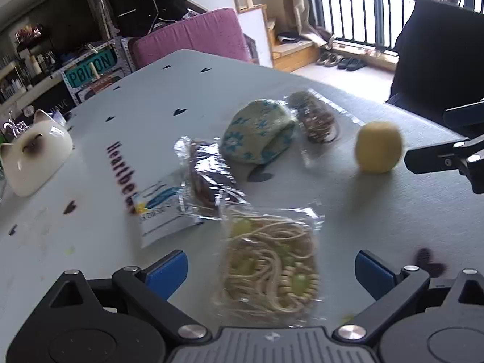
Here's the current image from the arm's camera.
[request] In terms of the image's left and right, which way does the pink cushion at (193, 36) go to reach the black chair at (453, 53)?
A) right
B) left
[reply] A
[request] The pink cushion at (193, 36) is fixed in place. Closer to the camera or farther from it: which way does the blue-flowered fabric pouch at (258, 135) have to go to reach it?
A) farther
B) closer
[reply] A
[request] To end up at the white printed packet at (162, 211), should the blue-flowered fabric pouch at (258, 135) be nudged left or right?
A) right
B) left
[reply] B
